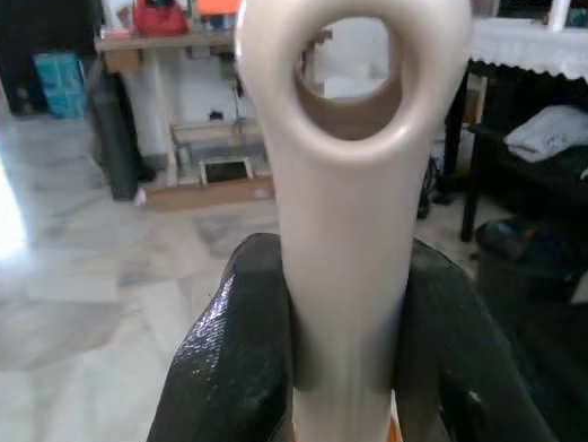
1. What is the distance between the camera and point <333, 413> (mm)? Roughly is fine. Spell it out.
eighty-five millimetres
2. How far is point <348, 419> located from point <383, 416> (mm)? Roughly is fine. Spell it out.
nine millimetres
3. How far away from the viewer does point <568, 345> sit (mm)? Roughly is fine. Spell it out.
eight hundred ninety-three millimetres
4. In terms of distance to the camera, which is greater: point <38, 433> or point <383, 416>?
point <38, 433>
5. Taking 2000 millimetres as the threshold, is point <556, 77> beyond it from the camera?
no
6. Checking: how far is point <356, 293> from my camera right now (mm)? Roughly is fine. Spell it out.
sixty-nine millimetres
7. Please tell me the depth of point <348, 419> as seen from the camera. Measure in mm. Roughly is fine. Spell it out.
eighty-six millimetres
